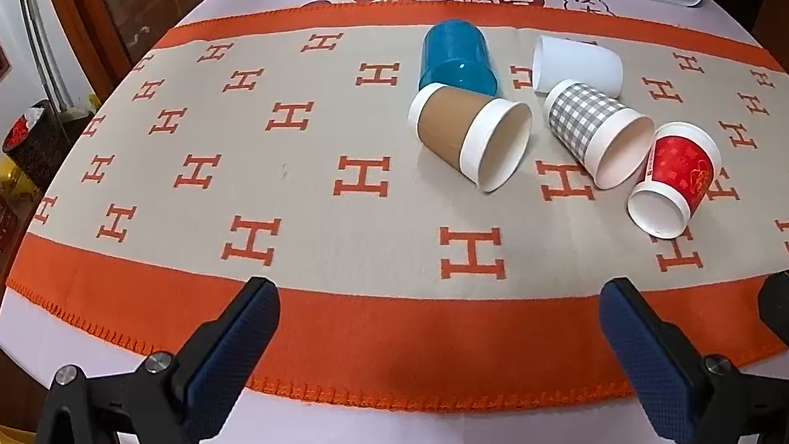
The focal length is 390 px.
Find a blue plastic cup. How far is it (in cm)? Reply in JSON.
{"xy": [456, 55], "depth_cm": 33.7}
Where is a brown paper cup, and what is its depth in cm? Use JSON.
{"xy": [480, 134], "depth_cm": 27.0}
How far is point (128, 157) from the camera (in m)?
0.340
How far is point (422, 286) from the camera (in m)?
0.256
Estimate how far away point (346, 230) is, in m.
0.286
